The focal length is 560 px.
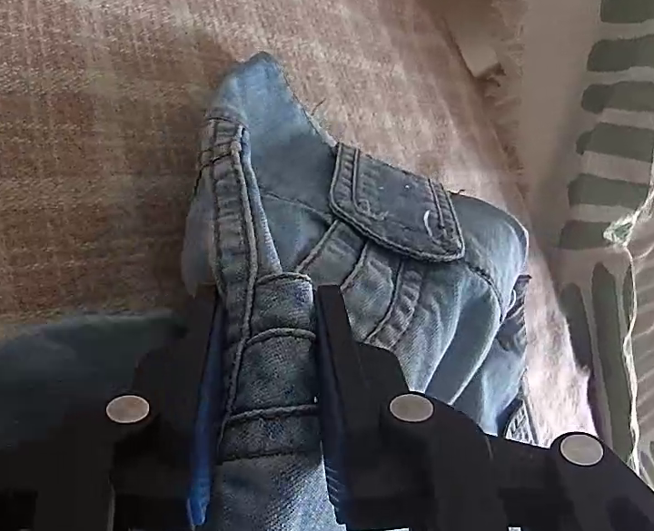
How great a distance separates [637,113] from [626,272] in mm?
136

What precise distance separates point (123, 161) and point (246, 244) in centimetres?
7.6

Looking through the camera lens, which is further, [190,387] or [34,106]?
[34,106]

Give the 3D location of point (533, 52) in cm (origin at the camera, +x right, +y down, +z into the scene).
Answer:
(18.2, -17.5, 43.6)

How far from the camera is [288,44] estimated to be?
10.60 inches

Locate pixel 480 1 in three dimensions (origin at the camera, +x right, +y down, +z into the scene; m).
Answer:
(0.169, -0.271, 0.532)

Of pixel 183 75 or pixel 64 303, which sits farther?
pixel 183 75

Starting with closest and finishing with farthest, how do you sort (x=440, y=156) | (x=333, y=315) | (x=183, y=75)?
(x=333, y=315) → (x=183, y=75) → (x=440, y=156)

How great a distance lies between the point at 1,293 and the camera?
13.4cm

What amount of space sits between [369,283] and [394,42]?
0.26m

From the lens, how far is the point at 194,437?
7.6 cm

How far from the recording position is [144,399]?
81mm

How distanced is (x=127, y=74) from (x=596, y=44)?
397 mm

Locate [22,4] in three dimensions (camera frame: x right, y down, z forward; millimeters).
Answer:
(-108, -89, 162)

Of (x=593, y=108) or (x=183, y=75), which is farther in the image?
(x=593, y=108)

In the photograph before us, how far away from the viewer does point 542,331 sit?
0.38m

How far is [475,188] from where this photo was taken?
38.4 cm

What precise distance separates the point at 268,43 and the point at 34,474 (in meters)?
0.24

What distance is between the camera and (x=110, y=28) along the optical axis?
0.19 meters

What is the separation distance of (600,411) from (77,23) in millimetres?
478

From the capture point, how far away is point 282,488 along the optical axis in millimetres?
102

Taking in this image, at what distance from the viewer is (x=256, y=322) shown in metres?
0.12

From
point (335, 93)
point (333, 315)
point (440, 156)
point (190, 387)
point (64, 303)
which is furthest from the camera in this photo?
point (440, 156)
